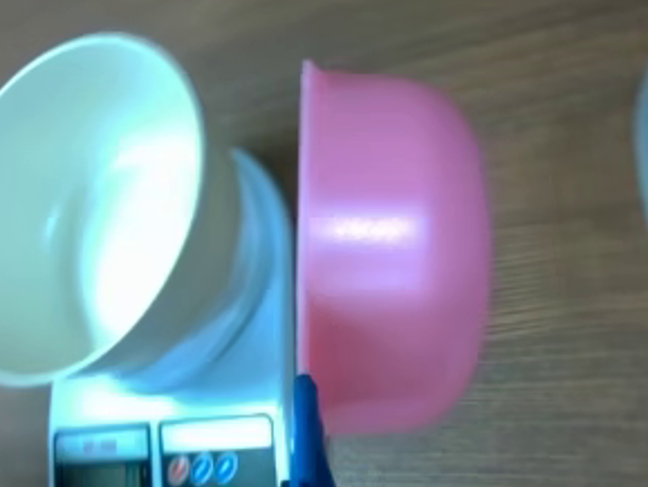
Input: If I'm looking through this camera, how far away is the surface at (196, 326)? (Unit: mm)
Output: Looks like 333 mm.
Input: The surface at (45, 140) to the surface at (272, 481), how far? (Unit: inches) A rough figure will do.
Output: My estimate is 8 in.
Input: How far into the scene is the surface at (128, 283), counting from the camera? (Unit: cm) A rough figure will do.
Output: The depth is 39 cm.
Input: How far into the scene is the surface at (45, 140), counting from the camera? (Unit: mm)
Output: Around 391 mm.
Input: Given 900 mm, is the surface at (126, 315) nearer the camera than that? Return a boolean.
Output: True
